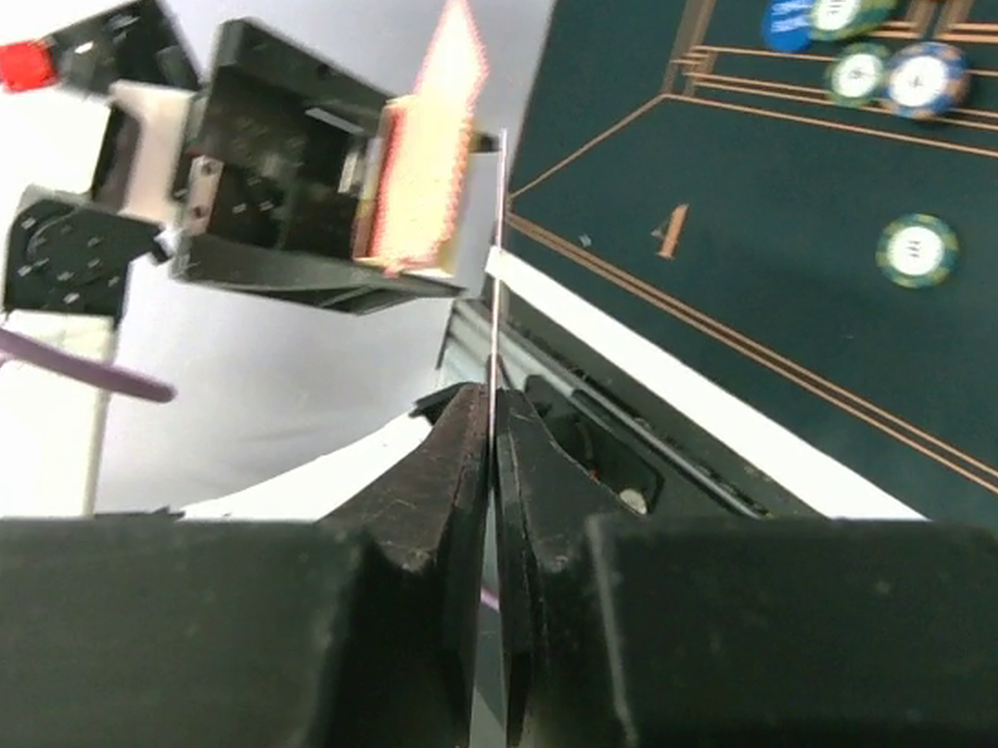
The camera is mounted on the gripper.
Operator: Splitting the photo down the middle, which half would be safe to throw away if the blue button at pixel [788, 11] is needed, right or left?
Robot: Left
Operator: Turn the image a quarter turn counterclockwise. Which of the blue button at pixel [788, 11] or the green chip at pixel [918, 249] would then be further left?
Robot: The blue button
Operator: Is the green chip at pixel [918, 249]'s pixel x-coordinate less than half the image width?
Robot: No
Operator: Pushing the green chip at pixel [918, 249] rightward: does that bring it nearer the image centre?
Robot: No
